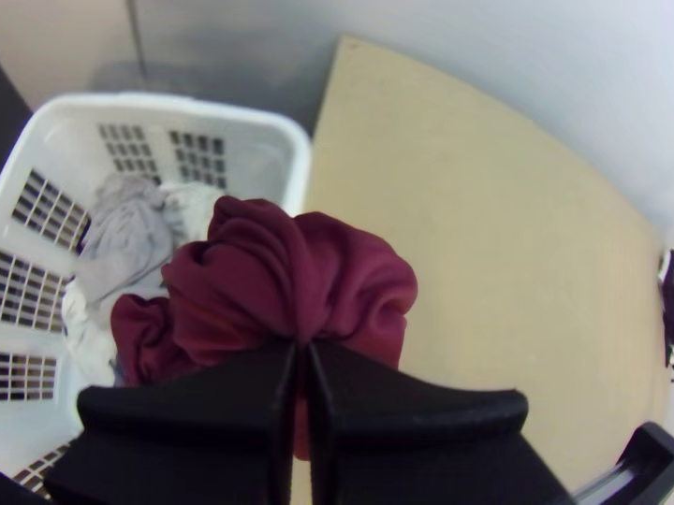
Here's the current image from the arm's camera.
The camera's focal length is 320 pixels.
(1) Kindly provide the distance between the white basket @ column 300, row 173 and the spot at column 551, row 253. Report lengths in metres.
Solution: Somewhere around 0.393m.
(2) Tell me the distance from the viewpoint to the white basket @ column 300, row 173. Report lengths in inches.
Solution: Estimated at 12.9in.
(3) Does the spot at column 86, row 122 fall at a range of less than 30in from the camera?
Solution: yes
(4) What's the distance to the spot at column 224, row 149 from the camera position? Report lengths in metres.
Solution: It's 0.379m away.
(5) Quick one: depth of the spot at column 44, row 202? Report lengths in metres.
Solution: Maybe 0.329m.
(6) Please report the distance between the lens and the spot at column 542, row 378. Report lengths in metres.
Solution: About 0.358m from the camera.
